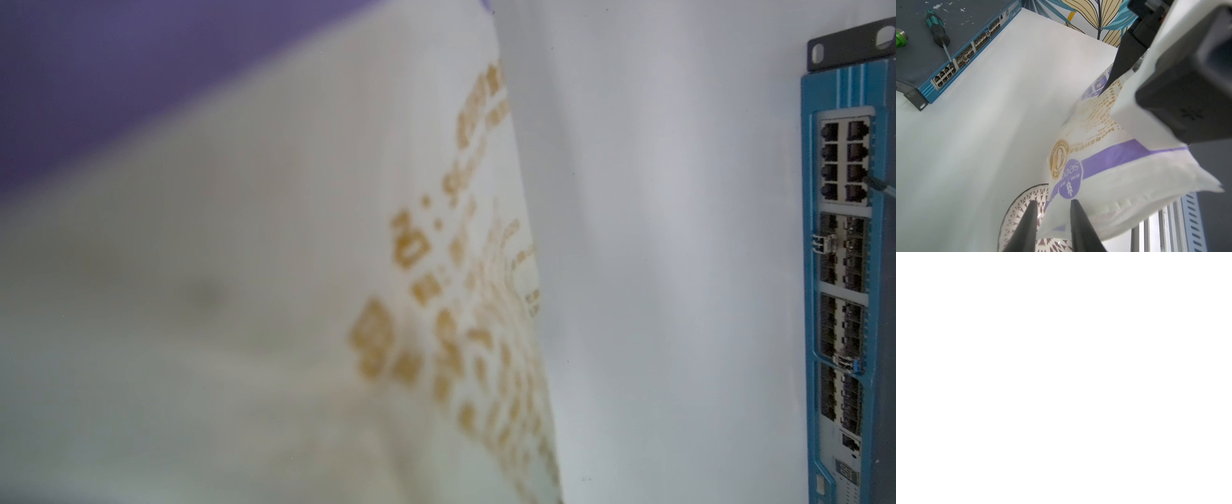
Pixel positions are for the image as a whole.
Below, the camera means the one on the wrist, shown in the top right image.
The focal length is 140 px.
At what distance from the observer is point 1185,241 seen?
0.891 ft

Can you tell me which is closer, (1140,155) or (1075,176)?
(1140,155)

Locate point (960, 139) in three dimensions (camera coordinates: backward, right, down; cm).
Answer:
(-24.9, -19.5, 2.4)

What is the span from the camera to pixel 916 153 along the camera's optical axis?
0.221 m

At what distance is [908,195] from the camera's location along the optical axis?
0.195 m

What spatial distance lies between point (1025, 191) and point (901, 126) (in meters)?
0.262

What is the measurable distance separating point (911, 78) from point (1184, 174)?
0.382 m

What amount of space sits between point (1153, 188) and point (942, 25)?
1.475 ft

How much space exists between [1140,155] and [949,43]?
0.407m

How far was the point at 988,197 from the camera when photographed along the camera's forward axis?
0.726 feet

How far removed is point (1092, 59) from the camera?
1.520 feet

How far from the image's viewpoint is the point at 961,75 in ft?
1.028

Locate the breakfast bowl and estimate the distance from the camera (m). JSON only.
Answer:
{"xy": [1022, 197], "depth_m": 0.186}

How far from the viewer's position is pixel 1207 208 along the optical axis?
312mm

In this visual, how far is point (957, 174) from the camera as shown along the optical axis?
0.224 meters

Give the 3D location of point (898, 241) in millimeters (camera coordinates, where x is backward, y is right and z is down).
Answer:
(-172, -222, 144)

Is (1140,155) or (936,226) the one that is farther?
(936,226)

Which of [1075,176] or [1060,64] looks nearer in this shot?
[1075,176]
